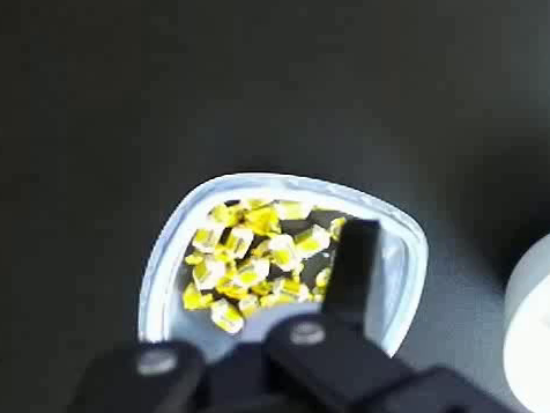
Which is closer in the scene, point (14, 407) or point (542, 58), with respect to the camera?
point (542, 58)

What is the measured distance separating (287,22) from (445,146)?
0.136 m

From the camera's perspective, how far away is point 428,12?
1.707ft

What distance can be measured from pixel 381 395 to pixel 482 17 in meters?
0.465

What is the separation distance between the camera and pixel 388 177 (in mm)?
579

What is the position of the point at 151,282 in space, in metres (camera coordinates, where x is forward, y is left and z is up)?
(0.588, 0.077, -0.049)

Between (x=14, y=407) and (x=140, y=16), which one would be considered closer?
(x=140, y=16)

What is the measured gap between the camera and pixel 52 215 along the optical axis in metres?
0.582

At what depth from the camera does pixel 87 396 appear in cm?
10.9

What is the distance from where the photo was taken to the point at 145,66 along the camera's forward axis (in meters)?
0.534

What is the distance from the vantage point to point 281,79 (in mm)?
541

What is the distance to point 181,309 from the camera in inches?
24.53

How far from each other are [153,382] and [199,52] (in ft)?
1.435

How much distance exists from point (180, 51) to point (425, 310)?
0.265m

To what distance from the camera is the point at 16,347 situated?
0.634m

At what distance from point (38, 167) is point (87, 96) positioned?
0.186ft

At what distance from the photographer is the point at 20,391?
65.4 centimetres

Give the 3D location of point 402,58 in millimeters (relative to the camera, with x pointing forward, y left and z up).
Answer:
(535, -81, 95)

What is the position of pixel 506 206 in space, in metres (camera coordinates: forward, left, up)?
(0.595, -0.166, 0.000)

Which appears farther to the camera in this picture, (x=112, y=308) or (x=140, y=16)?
(x=112, y=308)
